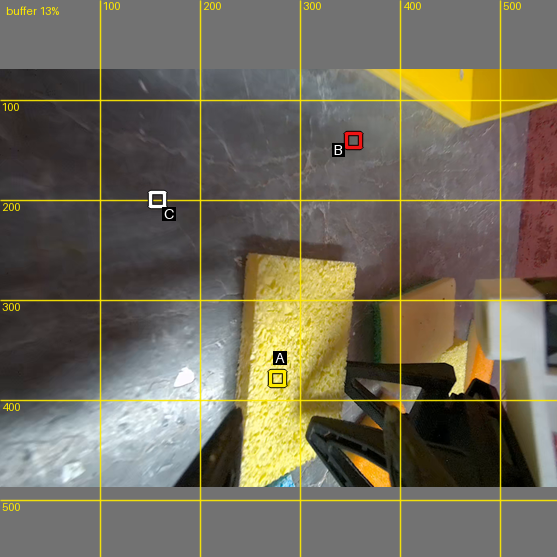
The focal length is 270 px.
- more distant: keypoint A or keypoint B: keypoint B
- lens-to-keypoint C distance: 4.9 inches
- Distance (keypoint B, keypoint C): 5.4 inches
